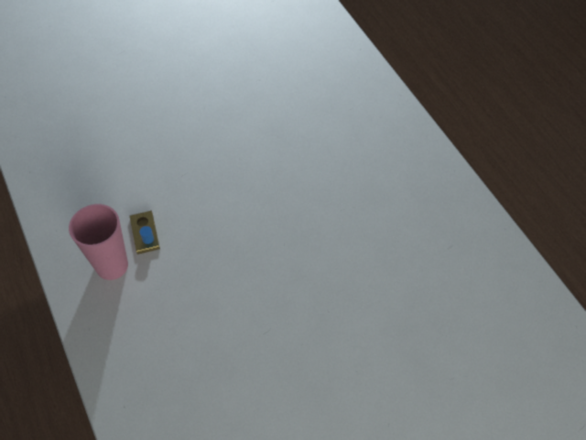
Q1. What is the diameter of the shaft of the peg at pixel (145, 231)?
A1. Around 18 millimeters

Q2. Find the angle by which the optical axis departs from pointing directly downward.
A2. Around 33°

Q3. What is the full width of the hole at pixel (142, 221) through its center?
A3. Around 18 millimeters

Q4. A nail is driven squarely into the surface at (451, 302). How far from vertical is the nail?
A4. Around 0°

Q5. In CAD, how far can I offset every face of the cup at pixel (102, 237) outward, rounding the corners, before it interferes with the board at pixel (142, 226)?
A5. Around 15 millimeters

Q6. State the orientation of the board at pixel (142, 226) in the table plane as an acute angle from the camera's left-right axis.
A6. Around 74°

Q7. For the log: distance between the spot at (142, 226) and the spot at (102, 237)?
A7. Around 71 millimeters

